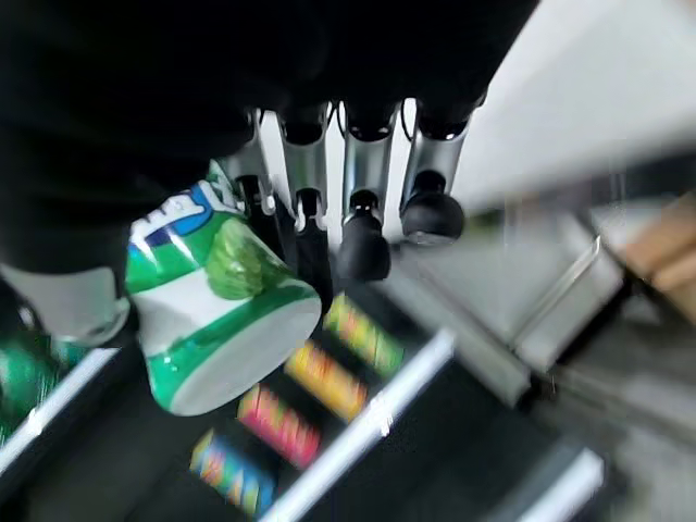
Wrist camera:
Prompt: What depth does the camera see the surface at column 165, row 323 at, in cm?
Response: Approximately 9.7cm

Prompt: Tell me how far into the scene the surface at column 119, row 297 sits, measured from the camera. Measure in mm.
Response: Approximately 88mm

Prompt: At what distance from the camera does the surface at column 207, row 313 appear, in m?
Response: Approximately 0.095m

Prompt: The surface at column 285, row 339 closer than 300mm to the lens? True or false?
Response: True

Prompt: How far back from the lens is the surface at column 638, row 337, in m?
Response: Approximately 1.083m

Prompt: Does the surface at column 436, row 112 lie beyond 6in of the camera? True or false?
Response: False

